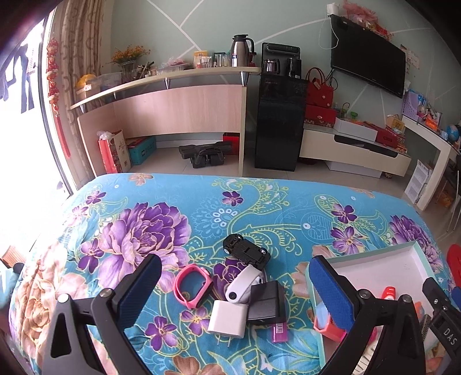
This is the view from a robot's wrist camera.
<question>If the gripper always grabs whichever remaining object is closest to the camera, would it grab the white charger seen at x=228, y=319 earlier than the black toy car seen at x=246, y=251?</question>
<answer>Yes</answer>
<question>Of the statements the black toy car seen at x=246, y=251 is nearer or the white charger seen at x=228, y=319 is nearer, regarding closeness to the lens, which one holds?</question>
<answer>The white charger is nearer</answer>
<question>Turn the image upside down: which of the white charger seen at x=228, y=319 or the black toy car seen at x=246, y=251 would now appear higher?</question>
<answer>The white charger</answer>
